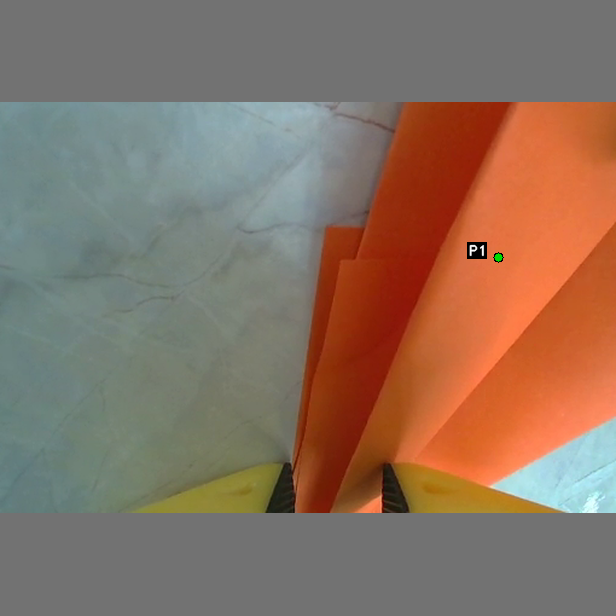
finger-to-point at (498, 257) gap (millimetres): 53
